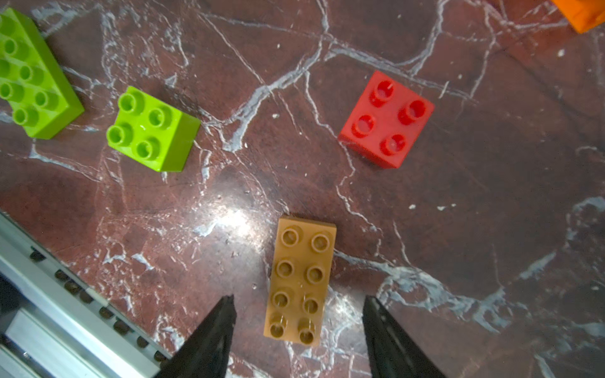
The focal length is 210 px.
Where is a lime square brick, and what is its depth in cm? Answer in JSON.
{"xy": [150, 129], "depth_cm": 10.8}
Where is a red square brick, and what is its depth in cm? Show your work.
Pixel: (386, 118)
Edge pixels: (356, 104), (415, 140)
Size in the image = √((415 − 356)² + (140 − 104)²) = 69 px
Real size ≈ 3.2 cm
Depth = focal length × real size ÷ size in the image = 210 × 3.2 ÷ 69 = 9.7 cm
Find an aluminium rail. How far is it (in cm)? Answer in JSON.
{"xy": [65, 295], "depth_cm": 14.3}
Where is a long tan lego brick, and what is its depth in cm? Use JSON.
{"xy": [303, 277], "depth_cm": 11.5}
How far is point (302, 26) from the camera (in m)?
0.118
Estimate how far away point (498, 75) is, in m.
0.112
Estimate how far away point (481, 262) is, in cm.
11.7
